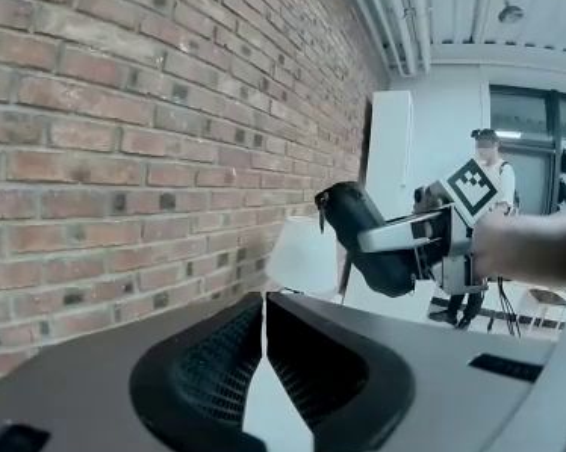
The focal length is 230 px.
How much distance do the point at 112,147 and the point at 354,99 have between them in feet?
4.71

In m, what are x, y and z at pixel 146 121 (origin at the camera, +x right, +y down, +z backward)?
(-0.264, -0.193, -0.361)

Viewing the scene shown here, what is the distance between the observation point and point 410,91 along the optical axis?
7.227 ft

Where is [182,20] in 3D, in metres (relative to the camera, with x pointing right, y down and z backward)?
(-0.212, -0.434, -0.335)

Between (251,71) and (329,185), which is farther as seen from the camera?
(329,185)

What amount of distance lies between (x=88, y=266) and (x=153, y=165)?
0.23 meters

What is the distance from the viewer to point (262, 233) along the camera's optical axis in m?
0.78

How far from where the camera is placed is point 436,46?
6.294ft

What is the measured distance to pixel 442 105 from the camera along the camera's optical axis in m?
2.08

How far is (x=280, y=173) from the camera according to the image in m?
0.79

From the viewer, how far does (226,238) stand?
2.091 feet

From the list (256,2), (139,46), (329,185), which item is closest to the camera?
(139,46)

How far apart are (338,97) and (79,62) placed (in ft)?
3.77

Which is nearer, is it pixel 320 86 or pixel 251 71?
pixel 251 71

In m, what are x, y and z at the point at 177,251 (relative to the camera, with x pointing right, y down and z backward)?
(-0.244, 0.067, -0.510)

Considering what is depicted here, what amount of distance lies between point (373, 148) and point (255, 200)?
3.922 ft

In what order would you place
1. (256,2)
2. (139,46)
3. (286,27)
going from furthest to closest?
(286,27)
(256,2)
(139,46)

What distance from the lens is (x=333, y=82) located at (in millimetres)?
1004

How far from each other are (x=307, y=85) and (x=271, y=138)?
33.6 centimetres

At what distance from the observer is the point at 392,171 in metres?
1.49

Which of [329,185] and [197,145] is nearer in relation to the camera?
[197,145]

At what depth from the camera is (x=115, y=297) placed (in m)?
0.40

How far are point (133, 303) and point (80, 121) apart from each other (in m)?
0.38
